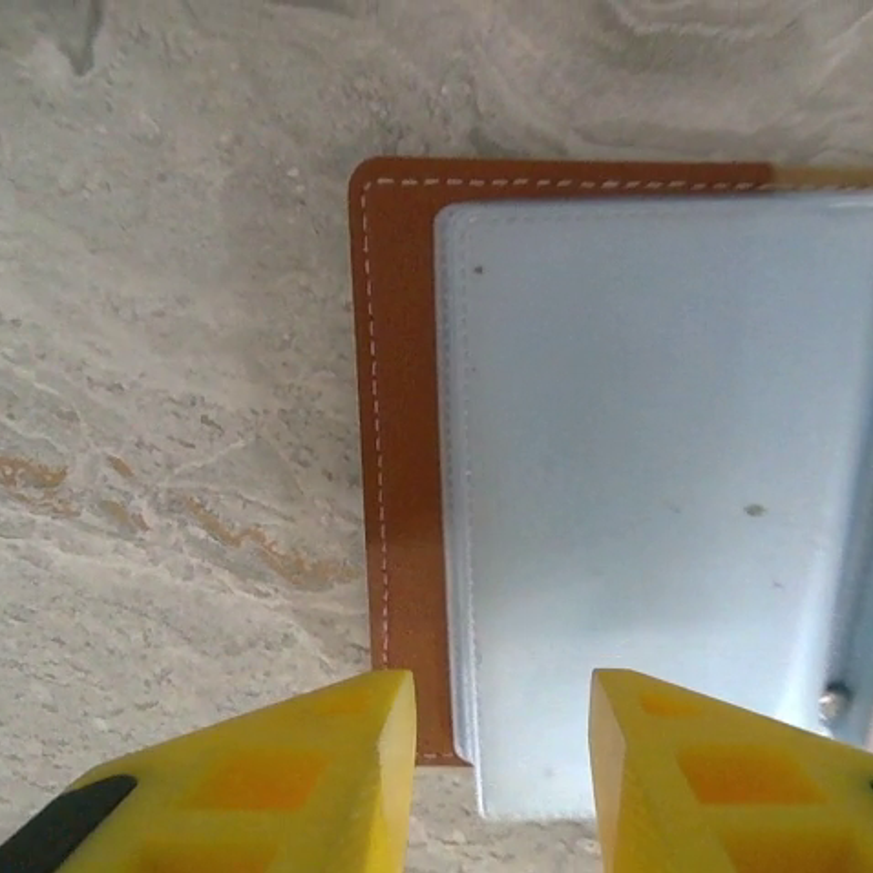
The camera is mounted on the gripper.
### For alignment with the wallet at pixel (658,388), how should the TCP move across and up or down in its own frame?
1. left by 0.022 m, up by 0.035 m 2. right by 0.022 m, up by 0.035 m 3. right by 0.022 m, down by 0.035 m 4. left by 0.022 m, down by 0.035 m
2

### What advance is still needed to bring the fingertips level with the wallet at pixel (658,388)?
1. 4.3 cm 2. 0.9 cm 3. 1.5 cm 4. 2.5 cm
4

